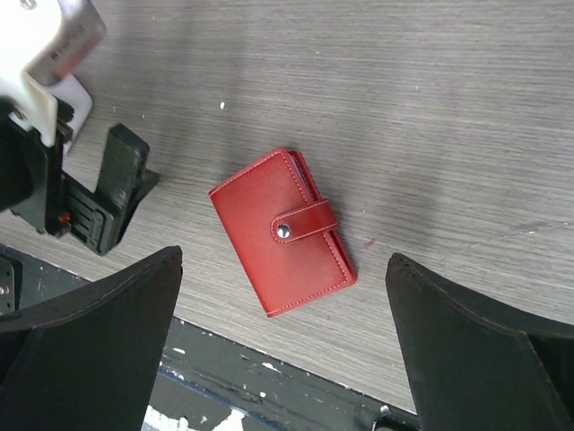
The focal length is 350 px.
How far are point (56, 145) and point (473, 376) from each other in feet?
0.660

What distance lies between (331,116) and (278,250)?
98 millimetres

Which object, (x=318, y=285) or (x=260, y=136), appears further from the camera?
(x=260, y=136)

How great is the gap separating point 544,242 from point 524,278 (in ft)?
0.078

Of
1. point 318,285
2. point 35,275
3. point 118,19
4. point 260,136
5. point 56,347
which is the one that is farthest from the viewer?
point 35,275

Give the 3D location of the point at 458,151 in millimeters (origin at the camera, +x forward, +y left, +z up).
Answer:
(209, -102, 38)

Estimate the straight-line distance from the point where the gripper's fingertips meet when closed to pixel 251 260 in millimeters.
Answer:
109

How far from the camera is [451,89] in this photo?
206 mm

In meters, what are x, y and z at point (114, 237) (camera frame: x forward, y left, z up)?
(0.232, 0.115, -0.015)

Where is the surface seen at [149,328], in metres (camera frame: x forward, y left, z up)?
(0.116, 0.046, -0.038)

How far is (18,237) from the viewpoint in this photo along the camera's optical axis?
0.394 meters

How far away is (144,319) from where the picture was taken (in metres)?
0.113

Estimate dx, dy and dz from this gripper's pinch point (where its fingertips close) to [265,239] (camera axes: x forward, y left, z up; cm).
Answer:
(9.7, 1.3, 0.1)

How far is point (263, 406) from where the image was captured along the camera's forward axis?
11.63 inches

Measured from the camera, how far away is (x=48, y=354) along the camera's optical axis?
0.222 feet

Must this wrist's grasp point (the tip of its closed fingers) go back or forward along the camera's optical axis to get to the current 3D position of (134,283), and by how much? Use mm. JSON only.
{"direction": "back", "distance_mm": 45}

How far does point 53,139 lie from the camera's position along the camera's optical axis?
6.84 inches

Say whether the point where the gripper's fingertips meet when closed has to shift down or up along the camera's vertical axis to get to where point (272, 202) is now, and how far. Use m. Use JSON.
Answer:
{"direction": "up", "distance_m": 0.027}

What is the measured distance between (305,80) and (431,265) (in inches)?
5.85

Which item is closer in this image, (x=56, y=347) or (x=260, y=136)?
(x=56, y=347)

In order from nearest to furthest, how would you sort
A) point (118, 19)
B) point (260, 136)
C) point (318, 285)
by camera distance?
point (318, 285), point (260, 136), point (118, 19)

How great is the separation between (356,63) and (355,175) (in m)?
0.072

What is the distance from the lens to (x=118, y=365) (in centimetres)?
9.6

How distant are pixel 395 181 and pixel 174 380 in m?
0.270

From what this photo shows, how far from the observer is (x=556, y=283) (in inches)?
7.86

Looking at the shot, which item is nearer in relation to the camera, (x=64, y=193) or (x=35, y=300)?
(x=64, y=193)

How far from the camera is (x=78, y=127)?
328 millimetres
